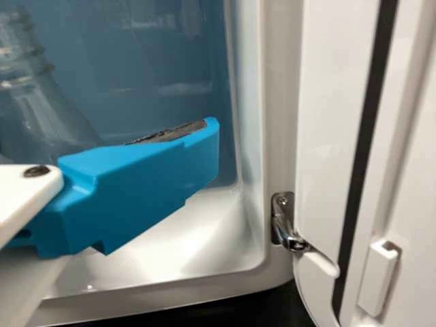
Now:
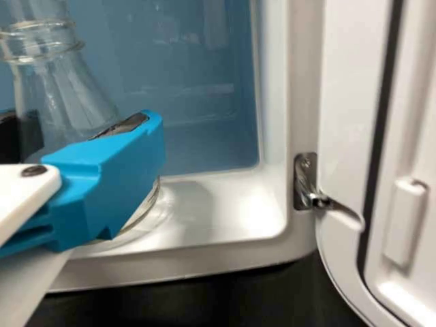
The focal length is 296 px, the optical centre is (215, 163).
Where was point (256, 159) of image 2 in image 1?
[234, 176]
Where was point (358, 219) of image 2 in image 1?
[333, 265]
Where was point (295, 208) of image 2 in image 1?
[273, 242]
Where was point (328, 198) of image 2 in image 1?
[304, 241]
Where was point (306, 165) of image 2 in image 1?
[284, 203]
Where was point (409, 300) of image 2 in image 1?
out of view
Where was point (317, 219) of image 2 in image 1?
[294, 256]
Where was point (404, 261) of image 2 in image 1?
[376, 314]
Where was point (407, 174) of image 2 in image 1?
[381, 234]
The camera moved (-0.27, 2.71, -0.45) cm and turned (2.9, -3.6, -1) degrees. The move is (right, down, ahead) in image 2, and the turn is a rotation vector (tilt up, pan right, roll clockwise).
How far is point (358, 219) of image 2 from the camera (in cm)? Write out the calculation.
Same point in image 1: (333, 265)
Lens distortion: small
With the camera's turn undone = (333, 265) rotated by (-2.9, 3.6, 1) degrees = (356, 288)
Disparity in y = 288 − 219 = 69 px
Pixels from centre = 288 − 163 = 125 px
Depth = (focal length × move down − pixels from centre × move ahead) ÷ disparity = (296 × 2.71 − 125 × (-0.45)) ÷ 69 = (802.16 − (-56.25)) ÷ 69 = 858.41 ÷ 69 = 12.4 cm
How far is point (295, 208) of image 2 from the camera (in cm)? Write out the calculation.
Same point in image 1: (273, 242)
Lens distortion: small
With the camera's turn undone = (273, 242) rotated by (-2.9, 3.6, 1) degrees = (292, 261)
Disparity in y = 261 − 208 = 53 px
Pixels from centre = 261 − 163 = 98 px
Depth = (focal length × move down − pixels from centre × move ahead) ÷ disparity = (296 × 2.71 − 98 × (-0.45)) ÷ 53 = (802.16 − (-44.1)) ÷ 53 = 846.26 ÷ 53 = 16.0 cm
